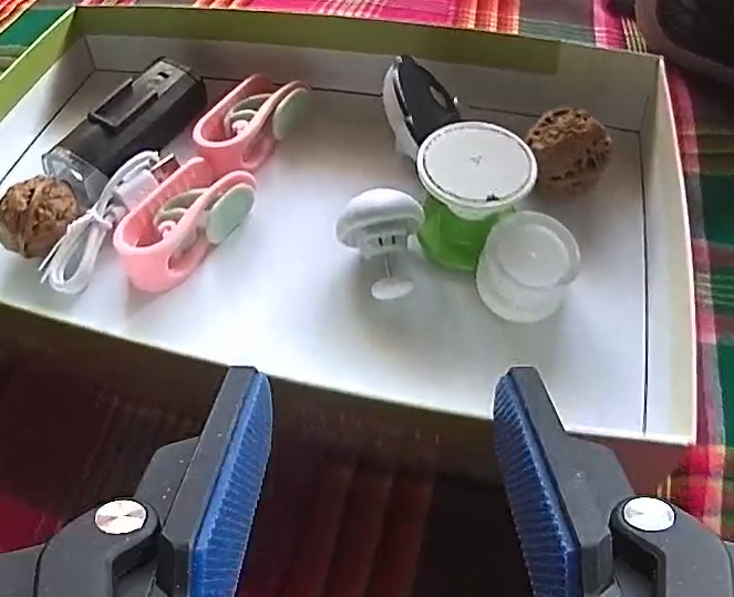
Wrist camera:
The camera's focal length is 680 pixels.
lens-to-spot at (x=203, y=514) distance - 3.3 inches.
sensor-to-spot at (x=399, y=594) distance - 6.0 inches.
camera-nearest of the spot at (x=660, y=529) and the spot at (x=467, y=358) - The spot at (x=660, y=529).
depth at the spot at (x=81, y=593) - 2.7 inches.
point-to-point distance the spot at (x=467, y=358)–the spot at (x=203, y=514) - 4.6 inches.
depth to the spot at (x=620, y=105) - 9.1 inches.
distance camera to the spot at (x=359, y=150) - 9.5 inches.
